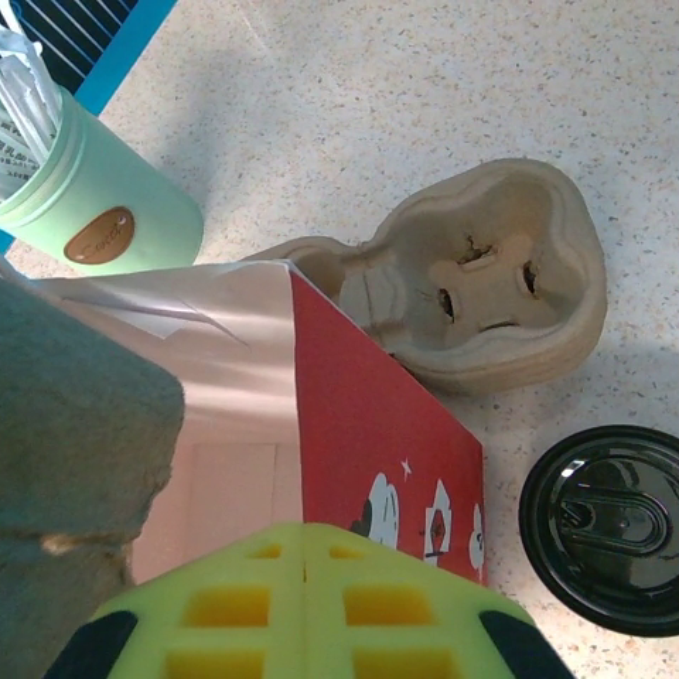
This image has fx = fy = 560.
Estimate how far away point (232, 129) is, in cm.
49.8
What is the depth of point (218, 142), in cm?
50.1
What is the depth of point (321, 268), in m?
0.30
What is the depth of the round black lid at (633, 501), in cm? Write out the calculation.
Real size ≈ 8.9 cm
Opposite edges: (633, 426), (633, 634)
Size in pixels = 634 − 426 = 208 px
Depth = focal length × real size / size in pixels = 560 × 8.9 / 208 = 24.0 cm
